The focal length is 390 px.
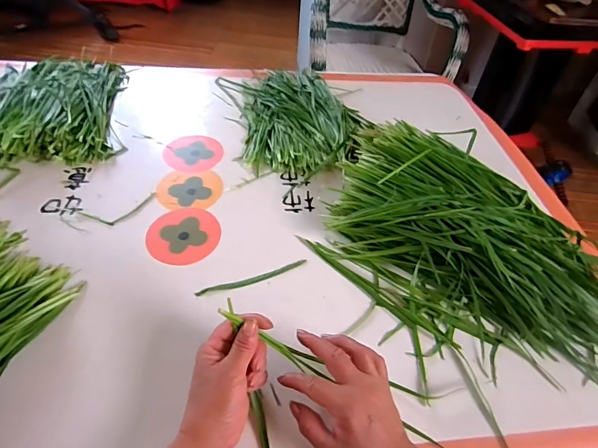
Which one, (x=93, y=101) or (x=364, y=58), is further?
(x=364, y=58)

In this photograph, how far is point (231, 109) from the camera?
0.759 metres

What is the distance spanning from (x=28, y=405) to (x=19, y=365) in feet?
0.146

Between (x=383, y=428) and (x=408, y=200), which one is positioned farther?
(x=408, y=200)

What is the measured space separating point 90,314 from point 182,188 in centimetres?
22.5

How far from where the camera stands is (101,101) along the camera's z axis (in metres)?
0.704

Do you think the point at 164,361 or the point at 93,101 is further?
the point at 93,101

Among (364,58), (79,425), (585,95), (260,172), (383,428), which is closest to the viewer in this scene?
(383,428)

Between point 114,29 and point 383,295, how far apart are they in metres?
2.684

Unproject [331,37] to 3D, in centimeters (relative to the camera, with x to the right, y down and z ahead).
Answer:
(16.3, -92.5, 194.4)

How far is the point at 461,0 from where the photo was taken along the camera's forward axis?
5.484 feet

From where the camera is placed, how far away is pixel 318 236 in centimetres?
54.5

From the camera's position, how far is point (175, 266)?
0.504 m

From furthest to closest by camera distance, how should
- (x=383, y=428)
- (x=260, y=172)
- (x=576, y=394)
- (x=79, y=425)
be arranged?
1. (x=260, y=172)
2. (x=576, y=394)
3. (x=79, y=425)
4. (x=383, y=428)

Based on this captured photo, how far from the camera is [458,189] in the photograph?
52.0 centimetres

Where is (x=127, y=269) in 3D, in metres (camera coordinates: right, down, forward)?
(-0.211, 0.056, 0.492)

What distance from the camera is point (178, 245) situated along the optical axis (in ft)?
1.730

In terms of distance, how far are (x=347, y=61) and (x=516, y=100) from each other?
805mm

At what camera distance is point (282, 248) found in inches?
20.85

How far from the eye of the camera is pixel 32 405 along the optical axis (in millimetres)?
378

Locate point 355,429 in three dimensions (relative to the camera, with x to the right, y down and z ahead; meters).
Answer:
(0.047, 0.173, 0.328)

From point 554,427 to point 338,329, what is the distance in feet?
0.826

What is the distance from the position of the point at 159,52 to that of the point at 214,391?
2.395 metres
